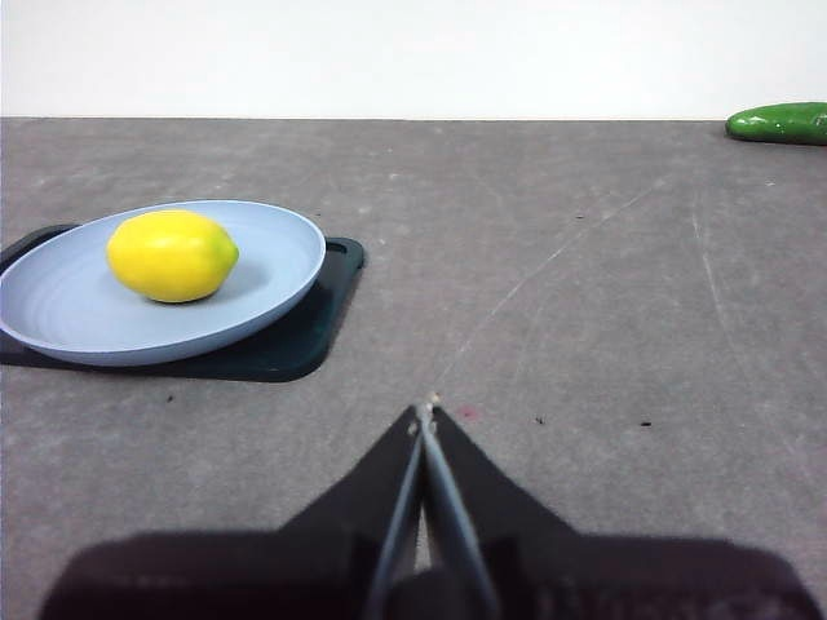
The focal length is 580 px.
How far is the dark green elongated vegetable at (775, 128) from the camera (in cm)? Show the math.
Actual span ≈ 3.8 cm
Opposite edges: (775, 105), (775, 142)
Span in the image = 142 - 105 = 37 px
Depth = focal length * actual span / span in the image = 580 * 3.8 / 37 = 59.6 cm
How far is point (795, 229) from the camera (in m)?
0.464
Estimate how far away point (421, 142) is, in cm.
66.0
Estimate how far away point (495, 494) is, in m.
0.089
